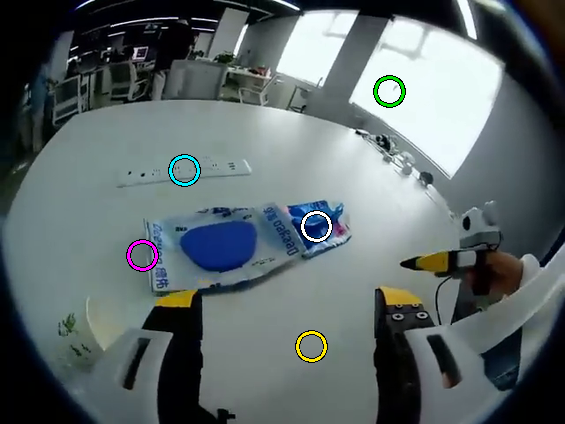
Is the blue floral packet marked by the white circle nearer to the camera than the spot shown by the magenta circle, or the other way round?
spot shown by the magenta circle
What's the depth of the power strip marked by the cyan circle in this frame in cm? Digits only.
33.0
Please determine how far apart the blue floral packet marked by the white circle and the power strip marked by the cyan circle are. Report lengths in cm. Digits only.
28.3
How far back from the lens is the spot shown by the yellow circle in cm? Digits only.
18.8
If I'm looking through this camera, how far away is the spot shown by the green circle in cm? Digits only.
178.2
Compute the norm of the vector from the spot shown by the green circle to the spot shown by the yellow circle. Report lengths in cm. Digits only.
265.8
